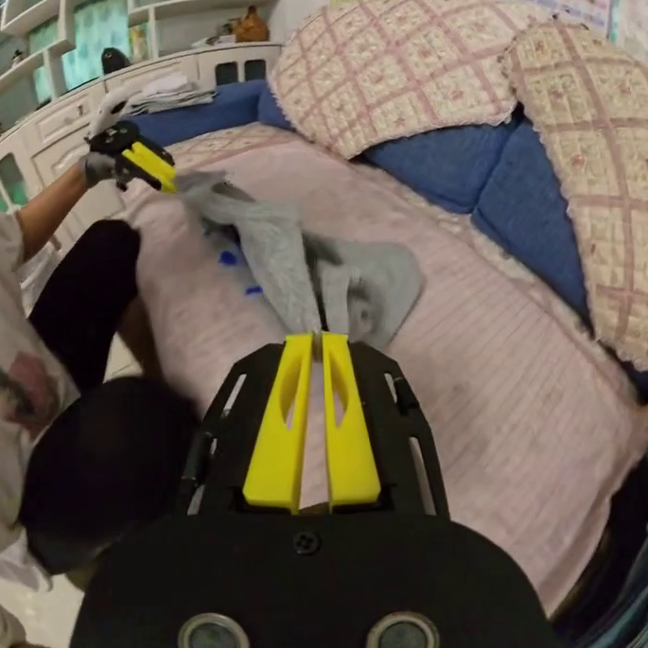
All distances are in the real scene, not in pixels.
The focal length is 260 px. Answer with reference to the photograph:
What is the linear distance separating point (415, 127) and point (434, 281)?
423mm

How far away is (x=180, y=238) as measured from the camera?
49.2 cm

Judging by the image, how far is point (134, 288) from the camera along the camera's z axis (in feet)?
1.701

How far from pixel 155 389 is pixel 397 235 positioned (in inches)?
19.37

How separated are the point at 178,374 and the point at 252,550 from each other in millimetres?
360

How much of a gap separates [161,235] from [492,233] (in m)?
0.747

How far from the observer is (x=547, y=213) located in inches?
14.98

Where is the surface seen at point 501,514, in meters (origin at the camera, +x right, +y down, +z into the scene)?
(0.217, 0.226, 0.224)

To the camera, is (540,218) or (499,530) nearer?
(499,530)

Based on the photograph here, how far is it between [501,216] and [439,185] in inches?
6.95

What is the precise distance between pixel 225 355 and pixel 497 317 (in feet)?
1.436

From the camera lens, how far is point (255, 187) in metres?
0.610

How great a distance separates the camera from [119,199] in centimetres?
127.3

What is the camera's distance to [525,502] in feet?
0.746

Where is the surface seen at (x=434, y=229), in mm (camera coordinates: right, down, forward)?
(242, -211, 538)

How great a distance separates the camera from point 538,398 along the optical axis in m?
0.310

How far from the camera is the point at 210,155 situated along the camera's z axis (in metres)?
0.813

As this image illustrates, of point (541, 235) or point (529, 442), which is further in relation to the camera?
point (541, 235)

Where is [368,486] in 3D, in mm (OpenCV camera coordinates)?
(11, 41, 60)

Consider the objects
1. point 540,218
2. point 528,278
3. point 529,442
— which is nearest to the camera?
point 529,442

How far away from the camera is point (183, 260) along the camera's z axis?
457mm

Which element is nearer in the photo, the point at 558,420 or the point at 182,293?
the point at 558,420

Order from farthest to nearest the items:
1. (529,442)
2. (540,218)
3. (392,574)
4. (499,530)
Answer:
1. (540,218)
2. (529,442)
3. (499,530)
4. (392,574)
